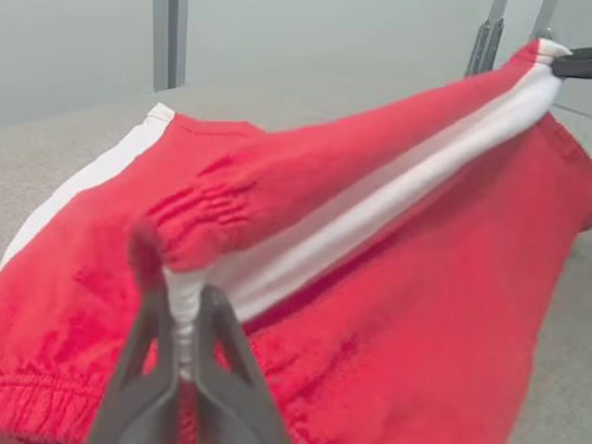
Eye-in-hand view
From the viewpoint of this photo, the point at <41, 47> is 678 millimetres away.
Along the optical axis, the point at <415, 17> is offset behind the point at <167, 128> by 896 millimetres.
The front-to-back separation from the point at <281, 115> back to the point at <434, 36> is 917 millimetres.
